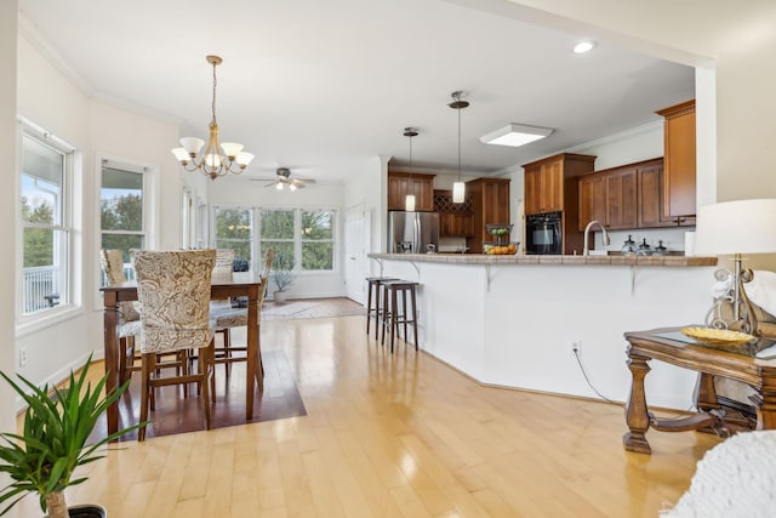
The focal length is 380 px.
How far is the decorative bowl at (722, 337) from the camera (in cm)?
191.3
